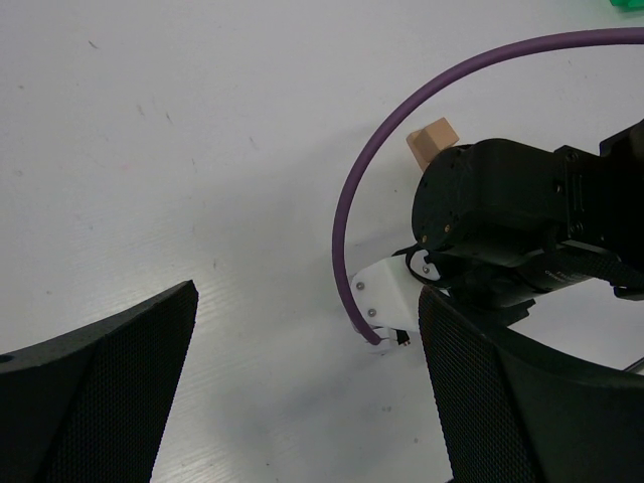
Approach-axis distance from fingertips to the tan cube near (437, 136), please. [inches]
10.5 inches
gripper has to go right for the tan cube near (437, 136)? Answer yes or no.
yes
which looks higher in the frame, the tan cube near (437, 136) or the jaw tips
the tan cube near (437, 136)
